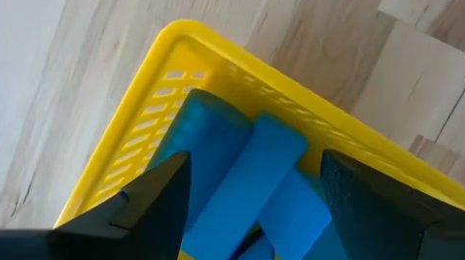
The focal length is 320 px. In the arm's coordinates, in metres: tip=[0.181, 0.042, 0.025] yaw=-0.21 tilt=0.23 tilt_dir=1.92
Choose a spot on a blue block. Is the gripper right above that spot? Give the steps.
Blue block: at (275, 146)
Going straight down, the gripper lands at: (262, 152)
Gap right in the image: about 0.006 m
Gap up in the image: about 0.002 m
Image right, in the arm's axes = (cos(yaw), sin(yaw)) = (cos(-0.21), sin(-0.21)) = (0.978, -0.208)
Image up, in the arm's axes = (-sin(yaw), cos(yaw)) = (0.208, 0.978)
Move = gap right * image right + gap up * image up = 0.006 * (0.978, -0.208) + 0.002 * (0.208, 0.978) = (0.006, 0.001) m
Goal = tip + move = (0.181, 0.042) + (0.006, 0.001) = (0.187, 0.043) m
Length of the move = sqrt(0.006^2 + 0.001^2) = 0.006 m
Lined up (within 0.02 m)? 0.006 < 0.02, so yes
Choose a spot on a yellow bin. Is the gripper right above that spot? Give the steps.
Yellow bin: at (231, 78)
Going straight down, the gripper lands at: (262, 152)
Gap right in the image: about -0.015 m
Gap up in the image: about 0.029 m
Image right, in the arm's axes = (cos(yaw), sin(yaw)) = (cos(-0.21), sin(-0.21)) = (0.978, -0.208)
Image up, in the arm's axes = (-sin(yaw), cos(yaw)) = (0.208, 0.978)
Move = gap right * image right + gap up * image up = -0.015 * (0.978, -0.208) + 0.029 * (0.208, 0.978) = (-0.009, 0.031) m
Goal = tip + move = (0.181, 0.042) + (-0.009, 0.031) = (0.172, 0.073) m
Length of the move = sqrt((-0.009)^2 + 0.031^2) = 0.032 m
Lined up (within 0.02 m)? 0.032 >= 0.02, so no
